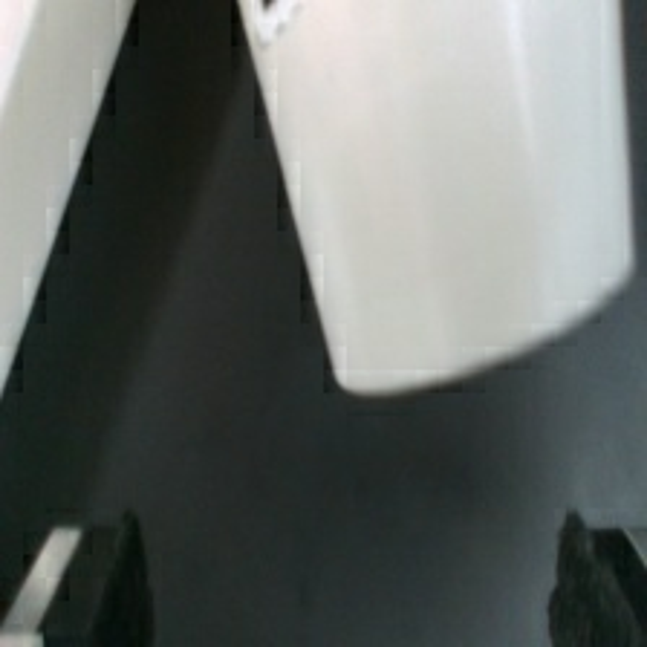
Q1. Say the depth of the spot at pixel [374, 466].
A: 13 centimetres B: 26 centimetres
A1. A

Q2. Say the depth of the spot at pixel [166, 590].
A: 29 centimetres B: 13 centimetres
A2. B

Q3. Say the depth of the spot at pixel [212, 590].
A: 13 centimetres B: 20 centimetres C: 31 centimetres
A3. A

